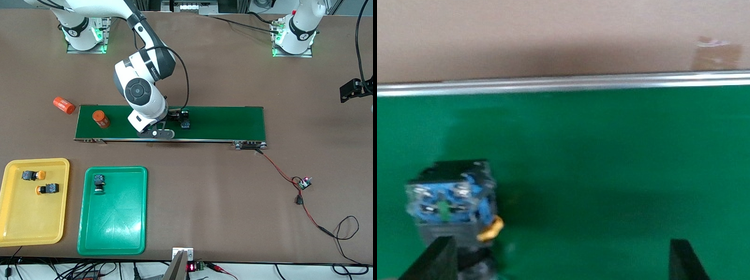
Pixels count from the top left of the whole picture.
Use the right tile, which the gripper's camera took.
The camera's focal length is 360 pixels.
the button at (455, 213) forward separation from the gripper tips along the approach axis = 1.9 centimetres
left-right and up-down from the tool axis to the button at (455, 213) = 5.7 centimetres left; 0.9 centimetres up
